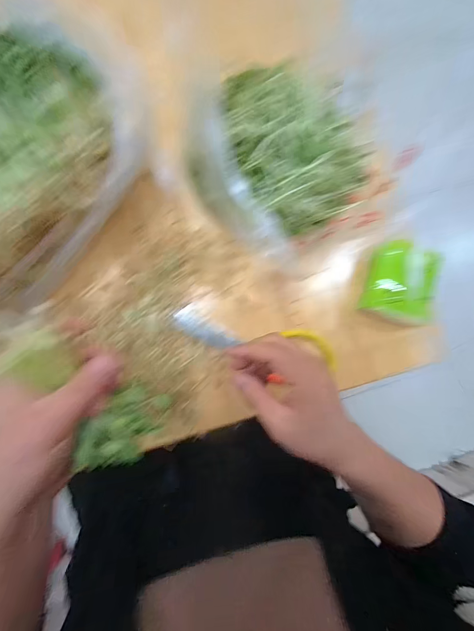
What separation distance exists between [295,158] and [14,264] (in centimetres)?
32.5

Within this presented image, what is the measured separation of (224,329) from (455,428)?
123.0cm

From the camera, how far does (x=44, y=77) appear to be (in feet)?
0.972

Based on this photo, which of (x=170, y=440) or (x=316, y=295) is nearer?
(x=170, y=440)

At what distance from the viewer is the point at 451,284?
1152 millimetres

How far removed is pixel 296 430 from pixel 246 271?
8.79 inches

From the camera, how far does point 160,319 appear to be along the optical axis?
0.370m

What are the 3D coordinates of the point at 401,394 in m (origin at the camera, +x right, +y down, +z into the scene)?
(0.763, 0.370, 1.319)

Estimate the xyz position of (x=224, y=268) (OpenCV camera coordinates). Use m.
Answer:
(-0.017, -0.064, 0.389)

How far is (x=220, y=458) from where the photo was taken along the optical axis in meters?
0.458

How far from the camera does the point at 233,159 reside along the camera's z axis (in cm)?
33.5

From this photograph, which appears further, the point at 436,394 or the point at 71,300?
the point at 436,394

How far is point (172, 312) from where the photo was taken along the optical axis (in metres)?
0.375

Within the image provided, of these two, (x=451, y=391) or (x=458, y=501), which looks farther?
(x=451, y=391)

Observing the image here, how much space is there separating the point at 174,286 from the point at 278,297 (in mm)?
143

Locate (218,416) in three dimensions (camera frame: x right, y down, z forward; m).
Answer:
(-0.024, 0.134, 0.375)

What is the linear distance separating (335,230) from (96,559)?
0.542 meters

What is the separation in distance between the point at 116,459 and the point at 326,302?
30.6 centimetres

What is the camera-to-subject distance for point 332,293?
15.35 inches

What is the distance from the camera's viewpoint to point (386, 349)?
409 mm

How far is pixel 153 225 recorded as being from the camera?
38.1 cm
